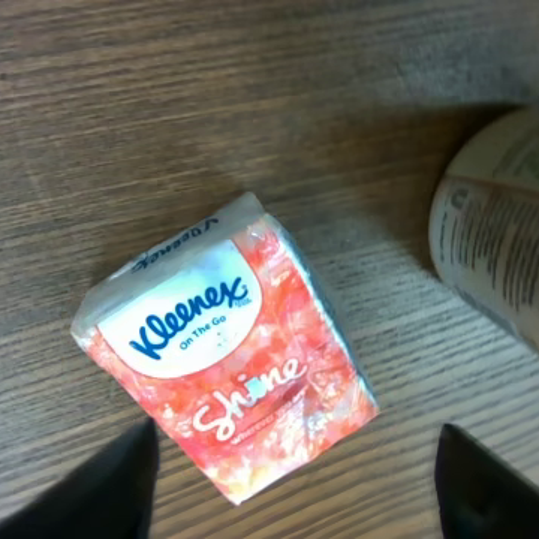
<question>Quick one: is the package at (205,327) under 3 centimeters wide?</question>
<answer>No</answer>
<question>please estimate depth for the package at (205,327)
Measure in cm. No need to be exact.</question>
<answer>12 centimeters</answer>
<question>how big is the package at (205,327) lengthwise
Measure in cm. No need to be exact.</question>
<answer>8 centimeters</answer>
